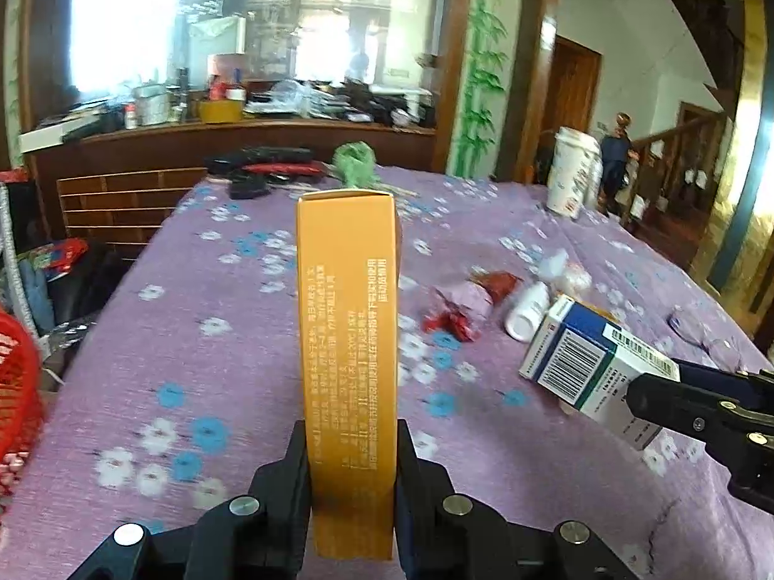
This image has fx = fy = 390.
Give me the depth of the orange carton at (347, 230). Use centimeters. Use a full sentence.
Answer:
The orange carton at (347, 230) has a depth from the camera of 8.7 centimeters.
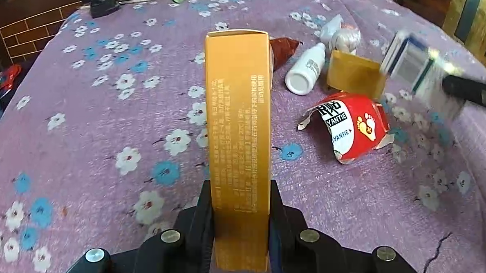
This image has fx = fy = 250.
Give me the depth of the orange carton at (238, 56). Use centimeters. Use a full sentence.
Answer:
The orange carton at (238, 56) has a depth from the camera of 8.7 centimeters.
